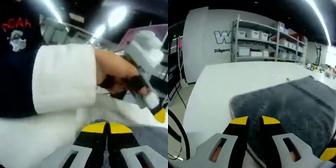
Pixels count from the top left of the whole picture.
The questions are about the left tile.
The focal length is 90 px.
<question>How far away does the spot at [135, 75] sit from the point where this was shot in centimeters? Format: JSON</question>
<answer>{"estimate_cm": 13.8}</answer>
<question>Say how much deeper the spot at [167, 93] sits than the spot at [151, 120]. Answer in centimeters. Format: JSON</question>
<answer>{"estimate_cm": 150.7}</answer>
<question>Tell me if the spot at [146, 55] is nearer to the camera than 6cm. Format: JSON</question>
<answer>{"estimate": false}</answer>
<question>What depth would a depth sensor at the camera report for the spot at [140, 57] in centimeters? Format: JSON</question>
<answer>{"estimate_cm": 13.9}</answer>
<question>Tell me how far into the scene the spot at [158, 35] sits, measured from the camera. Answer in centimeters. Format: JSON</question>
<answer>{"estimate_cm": 23.8}</answer>
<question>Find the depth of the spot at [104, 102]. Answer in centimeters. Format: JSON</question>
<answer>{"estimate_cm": 27.3}</answer>
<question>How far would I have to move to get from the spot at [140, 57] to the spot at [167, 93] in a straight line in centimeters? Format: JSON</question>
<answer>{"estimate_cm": 265.8}</answer>
